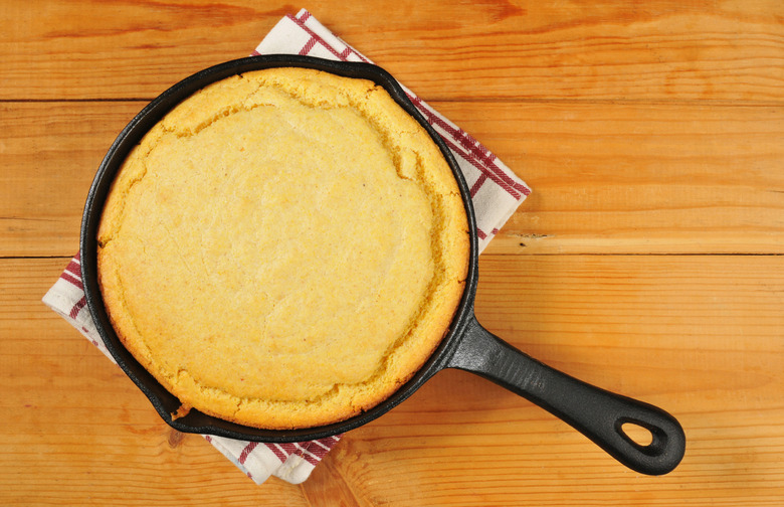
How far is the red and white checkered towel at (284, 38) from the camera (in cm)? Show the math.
Endpoints: (470, 134), (207, 440)
Actual span ~ 22.3 cm
Apparent span = sqrt((470 - 207)**2 + (440 - 134)**2) = 403 px
Focal length ~ 1140 px
Distance from the camera = focal length * actual span / apparent span = 1140 * 22.3 / 403 = 63.1 cm
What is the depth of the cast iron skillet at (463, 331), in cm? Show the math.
Endpoints: (125, 372), (677, 422)
Actual span ~ 27.8 cm
Apparent span = sqrt((677 - 125)**2 + (422 - 372)**2) = 554 px
Distance from the camera = focal length * actual span / apparent span = 1140 * 27.8 / 554 = 57.2 cm
